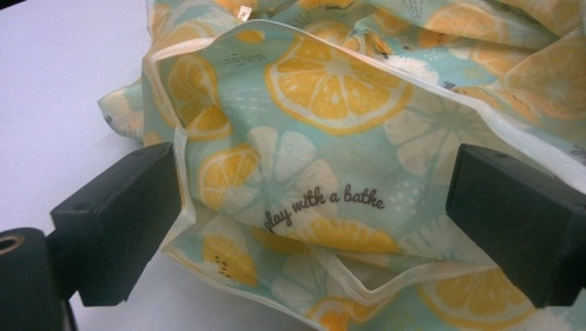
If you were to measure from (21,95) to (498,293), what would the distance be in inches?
11.59

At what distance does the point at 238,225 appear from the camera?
0.405ft

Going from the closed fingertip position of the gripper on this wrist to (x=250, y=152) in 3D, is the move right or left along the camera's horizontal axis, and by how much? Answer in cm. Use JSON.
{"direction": "left", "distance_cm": 2.5}

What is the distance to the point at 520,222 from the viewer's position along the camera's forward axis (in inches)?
2.55

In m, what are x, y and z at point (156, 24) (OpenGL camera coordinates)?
(-0.066, 0.069, -0.145)

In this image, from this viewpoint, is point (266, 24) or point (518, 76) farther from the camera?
point (518, 76)

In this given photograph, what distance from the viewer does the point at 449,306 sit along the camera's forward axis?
9.9cm

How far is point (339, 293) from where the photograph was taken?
0.10 meters

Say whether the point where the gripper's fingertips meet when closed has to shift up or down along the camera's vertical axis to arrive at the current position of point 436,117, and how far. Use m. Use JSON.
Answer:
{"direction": "up", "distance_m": 0.022}

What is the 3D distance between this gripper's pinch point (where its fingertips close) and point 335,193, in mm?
15

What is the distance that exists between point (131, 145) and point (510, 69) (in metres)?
0.23

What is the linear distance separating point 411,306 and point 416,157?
0.05 meters

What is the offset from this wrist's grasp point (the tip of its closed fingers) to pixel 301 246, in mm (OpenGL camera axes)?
(-7, -25, -3)

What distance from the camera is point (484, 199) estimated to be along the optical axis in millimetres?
74

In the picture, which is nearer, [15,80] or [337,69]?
[337,69]

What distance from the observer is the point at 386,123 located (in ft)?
0.33

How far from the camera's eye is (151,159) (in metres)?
0.08

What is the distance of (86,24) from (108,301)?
0.953 feet

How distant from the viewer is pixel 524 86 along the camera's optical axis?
0.539ft

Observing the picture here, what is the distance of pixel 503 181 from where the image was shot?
68 millimetres

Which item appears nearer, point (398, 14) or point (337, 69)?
point (337, 69)

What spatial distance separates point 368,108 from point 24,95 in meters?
0.24

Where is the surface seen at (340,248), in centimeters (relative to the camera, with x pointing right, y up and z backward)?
(1.7, -2.8, -10.1)

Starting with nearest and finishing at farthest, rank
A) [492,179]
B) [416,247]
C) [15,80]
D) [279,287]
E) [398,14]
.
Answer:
[492,179] < [416,247] < [279,287] < [398,14] < [15,80]

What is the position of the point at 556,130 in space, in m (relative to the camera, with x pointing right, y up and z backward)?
(0.126, 0.017, -0.142)

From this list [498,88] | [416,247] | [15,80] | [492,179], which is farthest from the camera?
[15,80]

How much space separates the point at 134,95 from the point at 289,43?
92mm
